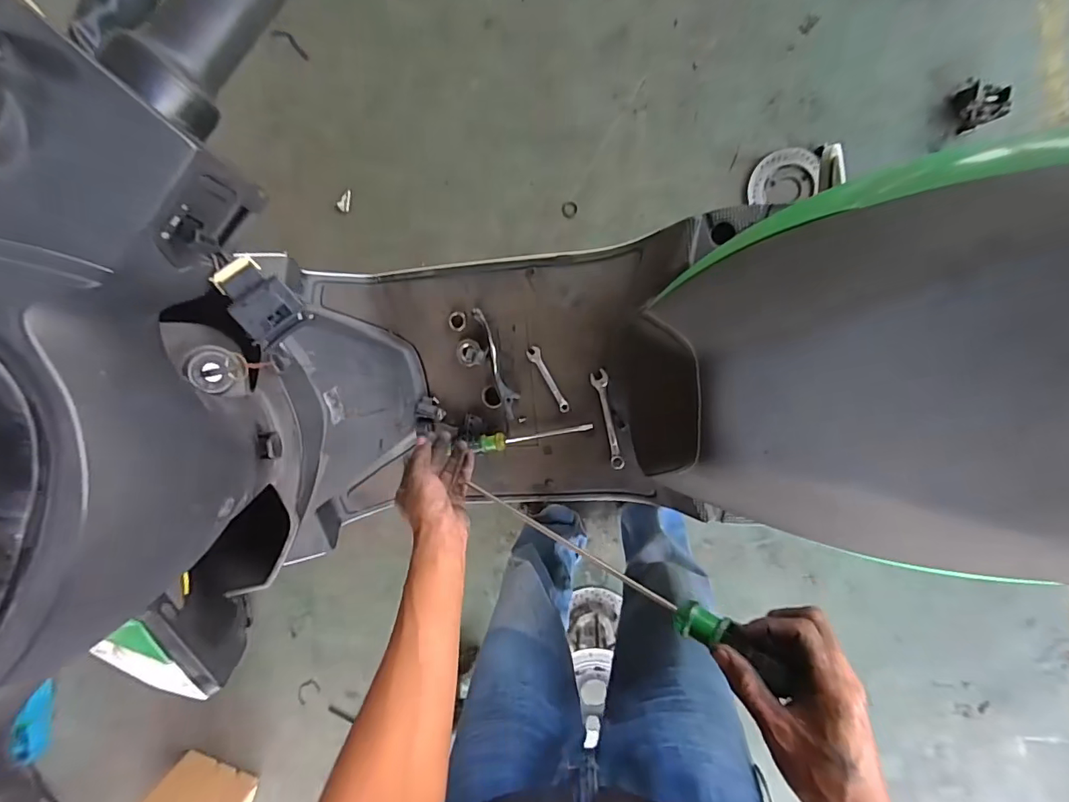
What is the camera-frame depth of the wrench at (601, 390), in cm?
82.1
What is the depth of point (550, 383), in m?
0.829
